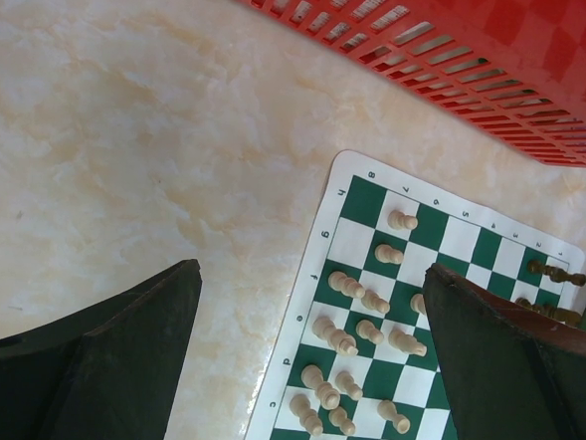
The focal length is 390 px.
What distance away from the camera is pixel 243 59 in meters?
0.292

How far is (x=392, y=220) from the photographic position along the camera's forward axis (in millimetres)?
341

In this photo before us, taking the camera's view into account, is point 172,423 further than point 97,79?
Yes

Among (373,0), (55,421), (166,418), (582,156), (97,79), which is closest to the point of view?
(55,421)

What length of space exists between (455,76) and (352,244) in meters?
0.152

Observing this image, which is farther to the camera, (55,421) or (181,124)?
(181,124)

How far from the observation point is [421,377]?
367 millimetres

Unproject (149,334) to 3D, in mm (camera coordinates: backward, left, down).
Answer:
(-106, 39, 31)

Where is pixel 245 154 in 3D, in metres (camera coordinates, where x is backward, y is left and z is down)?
(-0.299, 0.036, -0.050)

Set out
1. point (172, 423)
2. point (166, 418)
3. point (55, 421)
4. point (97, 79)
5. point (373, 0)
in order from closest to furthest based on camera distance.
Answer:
point (55, 421)
point (166, 418)
point (373, 0)
point (97, 79)
point (172, 423)

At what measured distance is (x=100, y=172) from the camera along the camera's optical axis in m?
0.268

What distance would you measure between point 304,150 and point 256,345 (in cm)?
16.2

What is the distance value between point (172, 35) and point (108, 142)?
0.088m

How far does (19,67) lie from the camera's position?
0.249 meters

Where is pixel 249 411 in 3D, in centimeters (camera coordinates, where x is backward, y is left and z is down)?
(-31.4, 3.6, 15.6)

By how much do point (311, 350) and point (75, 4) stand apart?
30.5cm

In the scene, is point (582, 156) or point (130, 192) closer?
point (130, 192)

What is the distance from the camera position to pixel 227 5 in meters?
0.286

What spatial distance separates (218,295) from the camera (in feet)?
0.984

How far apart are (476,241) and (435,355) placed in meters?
0.119

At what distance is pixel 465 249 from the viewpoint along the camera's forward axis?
37.4cm

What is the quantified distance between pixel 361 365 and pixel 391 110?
8.99 inches

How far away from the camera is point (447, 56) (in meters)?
0.262
